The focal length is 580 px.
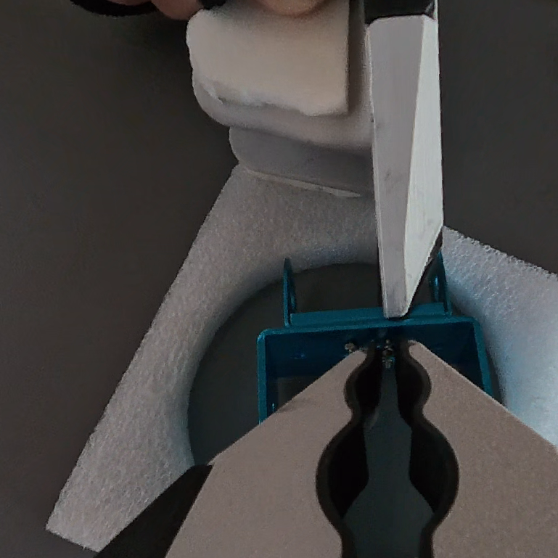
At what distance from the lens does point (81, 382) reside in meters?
0.173

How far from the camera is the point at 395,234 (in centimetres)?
14.1

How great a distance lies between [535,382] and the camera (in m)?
0.155

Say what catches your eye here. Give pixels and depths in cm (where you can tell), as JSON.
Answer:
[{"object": "bracket", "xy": [302, 346], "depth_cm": 15.1}, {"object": "small metal fastener", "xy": [384, 352]}]

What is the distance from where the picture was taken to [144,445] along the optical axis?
6.11 inches

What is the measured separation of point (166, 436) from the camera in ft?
0.513

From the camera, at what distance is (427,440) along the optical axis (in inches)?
3.77

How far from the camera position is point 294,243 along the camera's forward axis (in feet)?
0.617

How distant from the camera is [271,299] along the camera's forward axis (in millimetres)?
182
